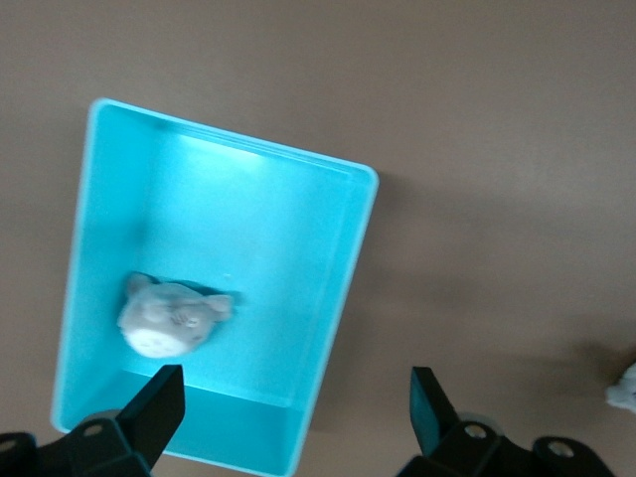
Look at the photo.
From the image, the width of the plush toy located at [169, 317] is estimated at 0.092m.
